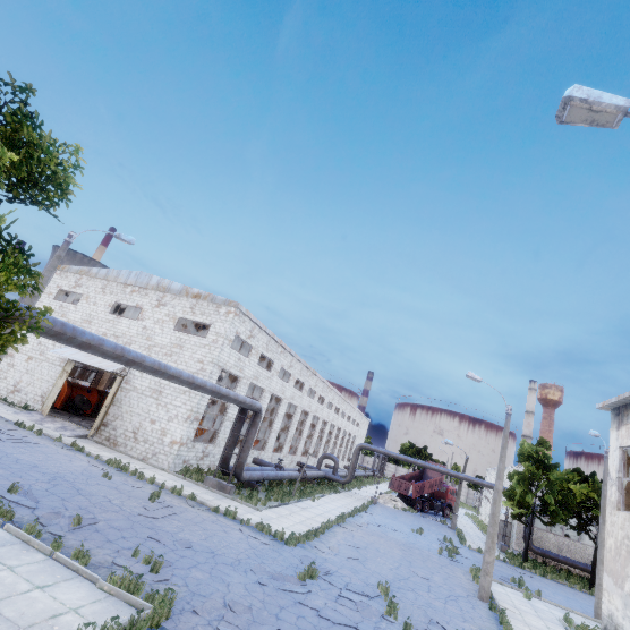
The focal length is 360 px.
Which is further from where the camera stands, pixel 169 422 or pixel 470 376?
pixel 169 422

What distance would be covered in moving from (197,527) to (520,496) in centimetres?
2738

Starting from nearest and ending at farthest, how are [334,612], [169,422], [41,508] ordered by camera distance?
[334,612] < [41,508] < [169,422]

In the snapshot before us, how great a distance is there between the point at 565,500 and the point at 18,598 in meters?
34.4

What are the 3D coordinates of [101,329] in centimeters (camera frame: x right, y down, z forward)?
(-1627, 113, 2859)

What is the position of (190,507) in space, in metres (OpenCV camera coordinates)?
(-5.55, 8.69, 16.67)

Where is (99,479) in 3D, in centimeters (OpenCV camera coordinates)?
(-947, 730, 1651)

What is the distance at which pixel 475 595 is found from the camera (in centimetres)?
1657

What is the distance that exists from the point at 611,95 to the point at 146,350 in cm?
2761

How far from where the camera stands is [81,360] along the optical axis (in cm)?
2586

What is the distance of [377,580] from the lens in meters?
14.5

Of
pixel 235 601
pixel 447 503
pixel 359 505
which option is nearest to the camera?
pixel 235 601

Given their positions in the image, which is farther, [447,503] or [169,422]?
[447,503]

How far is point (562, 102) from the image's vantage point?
5.24 metres

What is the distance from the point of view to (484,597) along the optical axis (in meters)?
16.0

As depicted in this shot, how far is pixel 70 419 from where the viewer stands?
27.2m

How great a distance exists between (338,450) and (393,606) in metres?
53.4

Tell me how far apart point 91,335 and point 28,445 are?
11.7 meters

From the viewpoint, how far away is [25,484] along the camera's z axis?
43.8 feet

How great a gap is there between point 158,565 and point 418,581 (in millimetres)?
11913

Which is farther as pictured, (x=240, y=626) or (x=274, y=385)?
(x=274, y=385)

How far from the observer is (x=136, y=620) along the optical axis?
7.21 m

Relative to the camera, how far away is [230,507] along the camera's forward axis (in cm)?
1874
